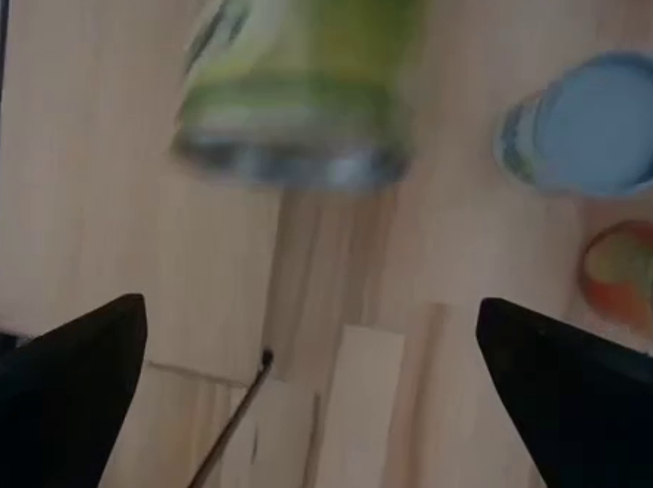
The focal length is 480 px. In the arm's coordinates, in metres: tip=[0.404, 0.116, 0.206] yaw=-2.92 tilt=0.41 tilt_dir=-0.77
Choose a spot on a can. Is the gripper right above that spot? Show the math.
Can: at (595, 138)
Spot straight below the gripper: (369, 266)
Gap right in the picture ≈ 0.102 m
Gap up in the picture ≈ 0.063 m
Picture right, in the arm's axes = (cos(yaw), sin(yaw)) = (cos(-2.92), sin(-2.92)) = (-0.976, -0.220)
Picture up, in the arm's axes = (-sin(yaw), cos(yaw)) = (0.220, -0.976)
Move = gap right * picture right + gap up * picture up = 0.102 * (-0.976, -0.220) + 0.063 * (0.220, -0.976) = (-0.086, -0.084) m
Target = tip + move = (0.404, 0.116) + (-0.086, -0.084) = (0.318, 0.032) m
Distance to move = sqrt((-0.086)^2 + (-0.084)^2) = 0.120 m
Lined up (within 0.02 m)? 0.120 >= 0.02, so no
